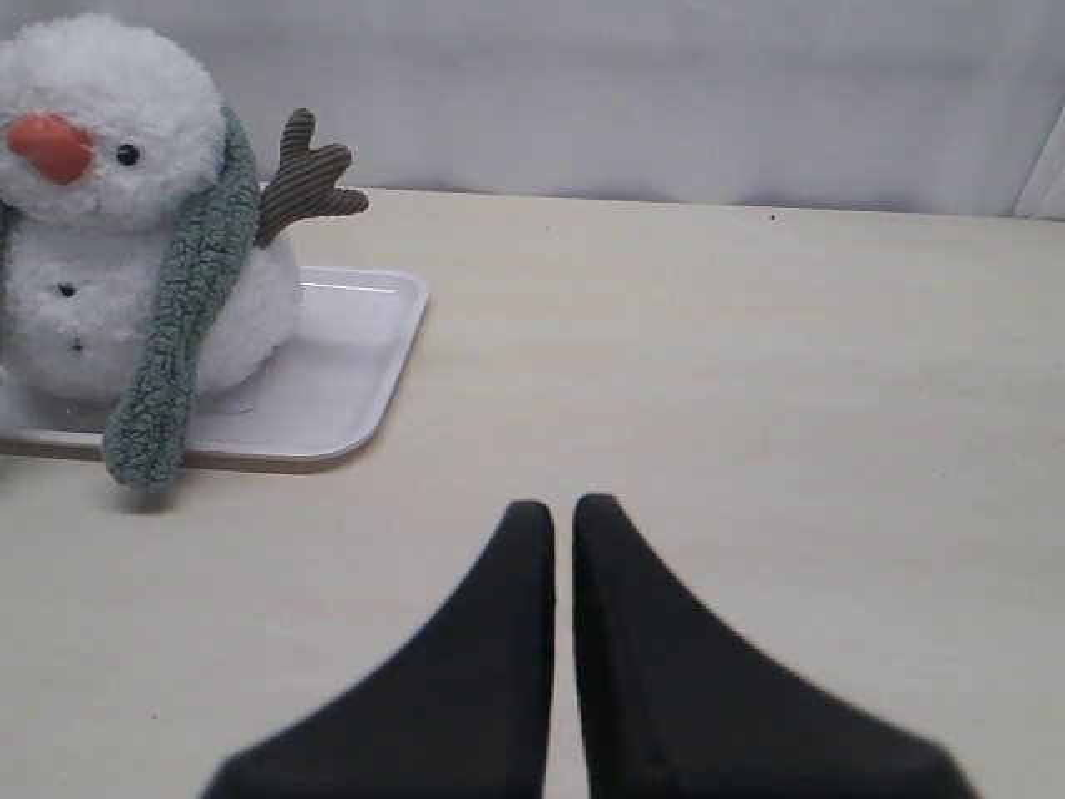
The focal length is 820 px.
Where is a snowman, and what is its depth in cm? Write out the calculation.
Position in the image: (150, 295)
Edge pixels: (32, 388), (210, 78)
Apparent span = sqrt((210 - 32)^2 + (388 - 78)^2) = 357 px
Real span ≈ 17.7 cm
Distance from the camera = focal length * real span / apparent span = 820 * 17.7 / 357 = 40.7 cm
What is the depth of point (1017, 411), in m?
0.47
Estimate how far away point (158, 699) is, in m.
0.30
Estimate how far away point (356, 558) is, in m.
0.36
